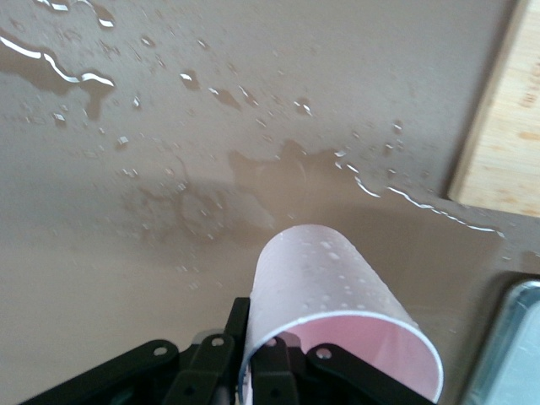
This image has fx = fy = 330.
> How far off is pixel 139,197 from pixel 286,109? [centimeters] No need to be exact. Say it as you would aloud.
Fourteen centimetres
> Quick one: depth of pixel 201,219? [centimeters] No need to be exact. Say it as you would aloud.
Twenty-nine centimetres
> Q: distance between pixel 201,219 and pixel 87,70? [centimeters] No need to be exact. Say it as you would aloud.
Fifteen centimetres
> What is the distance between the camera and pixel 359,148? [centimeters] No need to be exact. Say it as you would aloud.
Twenty-seven centimetres
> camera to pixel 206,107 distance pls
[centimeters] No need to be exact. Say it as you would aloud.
Twenty-six centimetres
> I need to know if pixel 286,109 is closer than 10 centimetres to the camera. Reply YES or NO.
NO
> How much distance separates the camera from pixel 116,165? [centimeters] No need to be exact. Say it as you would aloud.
Twenty-seven centimetres
